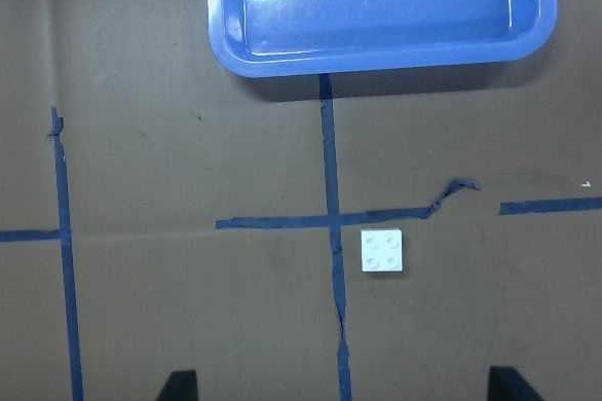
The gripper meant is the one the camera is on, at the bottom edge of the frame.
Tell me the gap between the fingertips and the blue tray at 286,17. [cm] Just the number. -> 32.5
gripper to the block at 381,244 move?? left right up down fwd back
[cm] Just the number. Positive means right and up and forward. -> [+4.8, +0.9, +22.0]
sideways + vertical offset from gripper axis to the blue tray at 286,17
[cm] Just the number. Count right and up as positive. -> [-2.9, +19.5]
